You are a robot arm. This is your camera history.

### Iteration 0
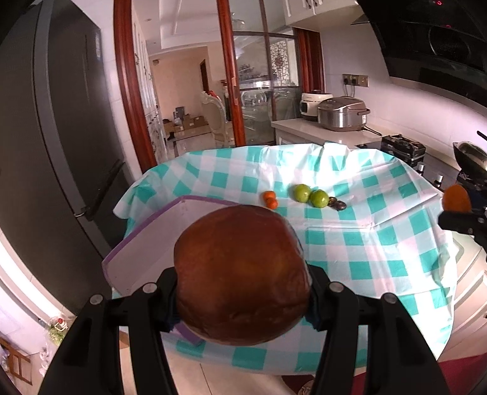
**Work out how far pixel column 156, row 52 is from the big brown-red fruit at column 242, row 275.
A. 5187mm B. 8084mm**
A

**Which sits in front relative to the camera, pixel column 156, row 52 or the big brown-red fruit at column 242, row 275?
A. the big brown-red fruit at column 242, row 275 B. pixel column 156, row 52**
A


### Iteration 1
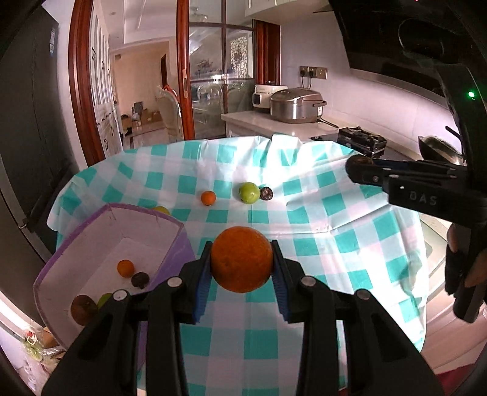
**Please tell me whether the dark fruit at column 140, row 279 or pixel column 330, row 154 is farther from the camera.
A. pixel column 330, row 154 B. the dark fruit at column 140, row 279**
A

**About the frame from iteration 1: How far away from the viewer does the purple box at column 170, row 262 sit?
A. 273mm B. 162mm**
A

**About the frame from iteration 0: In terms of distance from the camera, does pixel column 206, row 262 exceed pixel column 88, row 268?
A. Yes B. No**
B


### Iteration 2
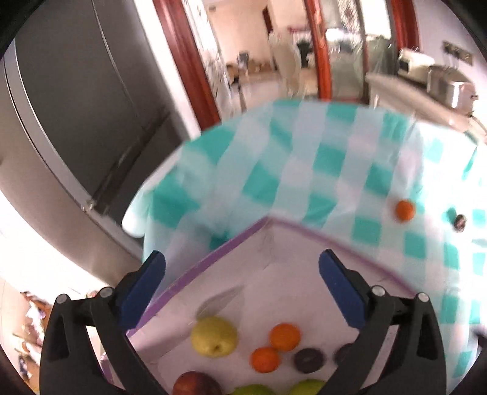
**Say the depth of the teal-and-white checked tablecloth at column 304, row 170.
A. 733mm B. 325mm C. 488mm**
B

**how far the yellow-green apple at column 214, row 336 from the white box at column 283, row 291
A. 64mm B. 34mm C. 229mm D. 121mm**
D

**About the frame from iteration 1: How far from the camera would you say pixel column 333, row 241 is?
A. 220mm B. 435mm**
B

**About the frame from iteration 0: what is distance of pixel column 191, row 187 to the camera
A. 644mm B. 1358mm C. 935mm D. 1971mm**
A

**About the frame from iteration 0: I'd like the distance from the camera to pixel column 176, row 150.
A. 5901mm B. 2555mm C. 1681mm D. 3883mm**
D

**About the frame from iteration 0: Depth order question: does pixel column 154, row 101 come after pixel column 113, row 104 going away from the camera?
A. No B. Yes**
B

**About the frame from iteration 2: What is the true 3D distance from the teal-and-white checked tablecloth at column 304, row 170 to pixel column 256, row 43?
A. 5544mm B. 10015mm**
A

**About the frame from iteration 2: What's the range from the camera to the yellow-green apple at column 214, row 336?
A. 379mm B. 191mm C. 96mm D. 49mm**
B

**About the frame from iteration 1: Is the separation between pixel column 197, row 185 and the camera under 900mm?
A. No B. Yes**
B

